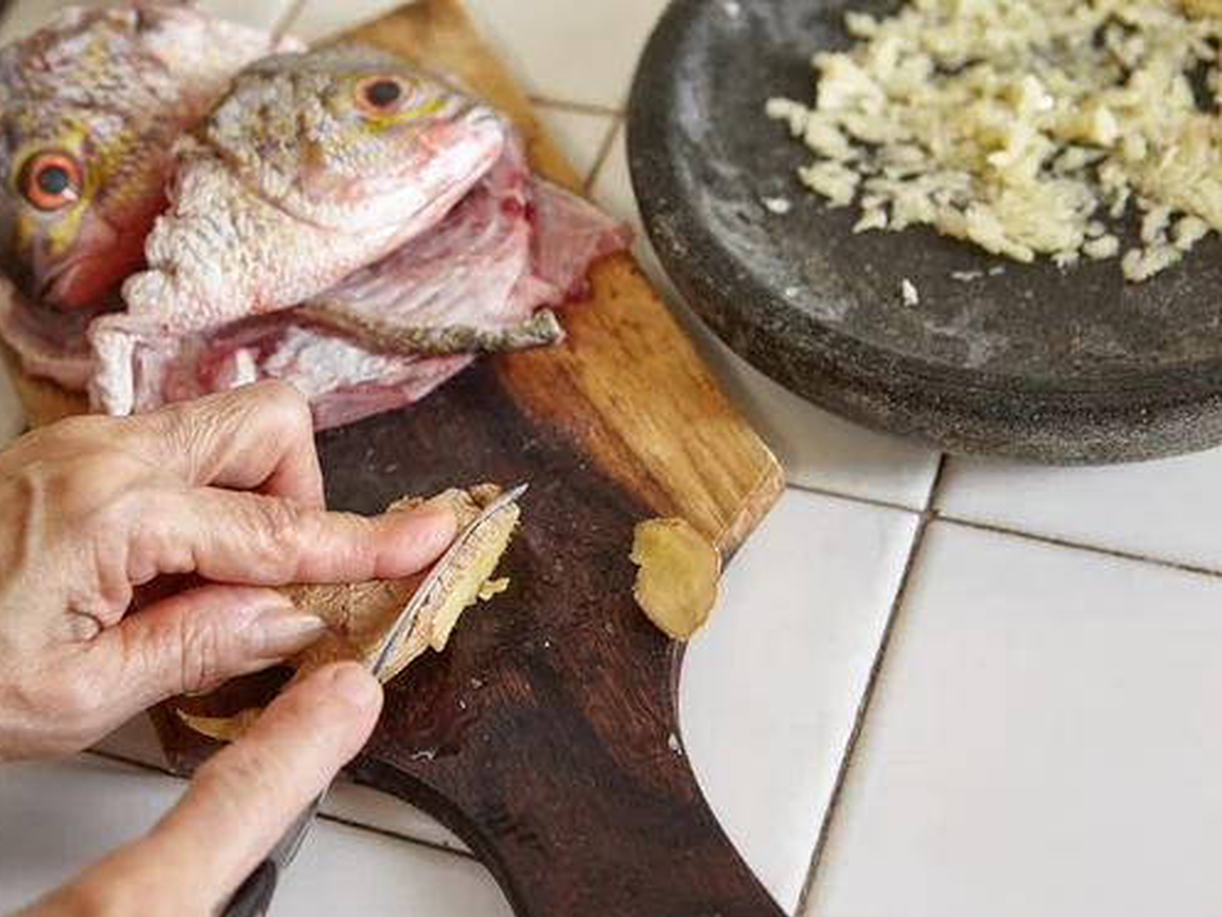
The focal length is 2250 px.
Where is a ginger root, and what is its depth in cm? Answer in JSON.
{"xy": [389, 601], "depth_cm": 56.8}
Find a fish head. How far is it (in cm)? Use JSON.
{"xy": [355, 138], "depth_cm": 64.9}
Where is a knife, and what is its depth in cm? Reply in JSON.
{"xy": [288, 844], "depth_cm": 50.2}
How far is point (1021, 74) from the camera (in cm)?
68.5
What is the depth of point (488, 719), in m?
0.57
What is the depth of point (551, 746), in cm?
56.7
